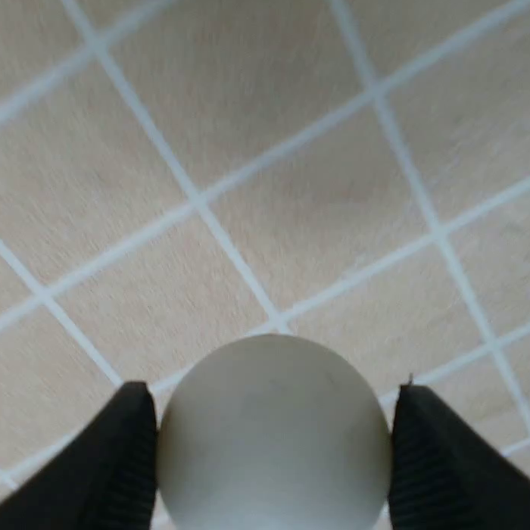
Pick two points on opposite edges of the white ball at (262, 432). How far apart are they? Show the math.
Physical size ≈ 3.5 cm
Edges: (160, 432), (388, 432)
Apparent size = 388 - 160 = 228 px
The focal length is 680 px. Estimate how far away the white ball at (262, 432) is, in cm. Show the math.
Depth = focal length × physical size / apparent size = 680 × 3.5 / 228 = 10.4 cm
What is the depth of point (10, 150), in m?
0.148
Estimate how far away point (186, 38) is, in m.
0.138
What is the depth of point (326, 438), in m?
0.099
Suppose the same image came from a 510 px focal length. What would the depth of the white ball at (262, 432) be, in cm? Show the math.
Depth = focal length × physical size / apparent size = 510 × 3.5 / 228 = 7.8 cm
